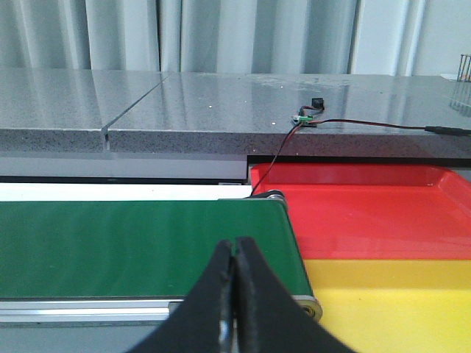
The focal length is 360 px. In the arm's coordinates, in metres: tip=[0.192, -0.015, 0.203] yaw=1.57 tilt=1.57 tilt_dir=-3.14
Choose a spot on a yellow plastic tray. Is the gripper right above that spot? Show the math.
Yellow plastic tray: pixel (385, 305)
Where the gripper would land: below the image
Gap right in the image ≈ 0.138 m
Gap up in the image ≈ 0.189 m
Image right, in the arm's axes = (cos(yaw), sin(yaw)) = (cos(1.57), sin(1.57)) = (0.001, 1.000)
Image up, in the arm's axes = (-sin(yaw), cos(yaw)) = (-1.000, 0.001)
Move = gap right × image right + gap up × image up = 0.138 × (0.001, 1.000) + 0.189 × (-1.000, 0.001) = (-0.189, 0.138) m
Target = tip + move = (0.192, -0.015) + (-0.189, 0.138) = (0.003, 0.123) m
Distance to move = √((-0.189)² + 0.138²) = 0.234 m
Lined up (within 0.02 m)? 0.234 ≥ 0.02, so no
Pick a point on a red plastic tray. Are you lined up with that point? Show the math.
Red plastic tray: pixel (352, 211)
Where the gripper would land: below the image
Gap right in the image ≈ 0.159 m
Gap up in the image ≈ 0.370 m
Image right, in the arm's axes = (cos(yaw), sin(yaw)) = (cos(1.57), sin(1.57)) = (0.001, 1.000)
Image up, in the arm's axes = (-sin(yaw), cos(yaw)) = (-1.000, 0.001)
Move = gap right × image right + gap up × image up = 0.159 × (0.001, 1.000) + 0.370 × (-1.000, 0.001) = (-0.370, 0.159) m
Target = tip + move = (0.192, -0.015) + (-0.370, 0.159) = (-0.178, 0.144) m
Distance to move = √((-0.370)² + 0.159²) = 0.403 m
Lined up (within 0.02 m)? 0.403 ≥ 0.02, so no
